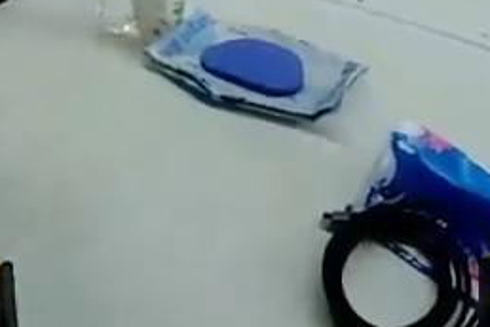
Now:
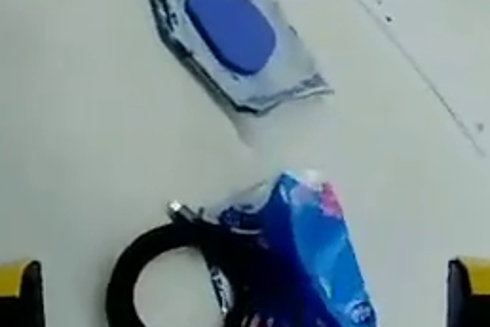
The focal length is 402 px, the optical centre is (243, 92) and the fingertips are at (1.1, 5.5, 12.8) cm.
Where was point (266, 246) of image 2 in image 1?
[417, 199]
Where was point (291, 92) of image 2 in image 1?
[341, 83]
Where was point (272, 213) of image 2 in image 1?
[405, 170]
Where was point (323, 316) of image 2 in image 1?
out of view
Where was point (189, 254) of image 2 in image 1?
[365, 249]
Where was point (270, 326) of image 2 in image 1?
[472, 257]
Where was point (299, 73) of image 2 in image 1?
[333, 69]
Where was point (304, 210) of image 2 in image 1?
[425, 152]
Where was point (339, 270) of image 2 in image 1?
[480, 183]
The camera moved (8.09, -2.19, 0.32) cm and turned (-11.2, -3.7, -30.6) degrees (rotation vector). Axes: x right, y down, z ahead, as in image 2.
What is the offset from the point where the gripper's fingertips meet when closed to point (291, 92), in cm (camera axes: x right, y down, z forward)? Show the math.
Match in image 1: (341, 83)
Lens distortion: small
Corrected for the turn = (341, 83) rotated by (11.2, 3.7, 30.6) degrees = (380, 66)
Shift in x = 380 − 291 = 89 px
Pixels from centre = 380 − 243 = 137 px
Depth = (focal length × move right − pixels from centre × move ahead) ÷ shift = (402 × 8.09 − 137 × 0.32) ÷ 89 = (3252.18 − 43.84) ÷ 89 = 3208.34 ÷ 89 = 36.0 cm
Right of the camera = (x − centre x) × depth ÷ focal length = (291 − 243) × 36.0 ÷ 402 = 4.3 cm
Down from the camera = (y − centre y) × depth ÷ focal length = (92 − 92) × 36.0 ÷ 402 = 0.0 cm
Offset = (right, down, depth) − fingertips = (4.3, 0.0, 36.0) − (1.1, 5.5, 12.8) = (3.2, -5.5, 23.2) cm
Between the fingers? no
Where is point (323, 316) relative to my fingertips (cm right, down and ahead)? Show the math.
Match in image 1: out of view, so can't triangulate
Depth by eye ≈ 21.9 cm
Right of the camera ≈ 5.0 cm
Down from the camera ≈ 13.9 cm
Offset = (right, down, depth) − fingertips = (5.0, 13.9, 21.9) − (1.1, 5.5, 12.8) = (3.9, 8.4, 9.1) cm
Between the fingers? no
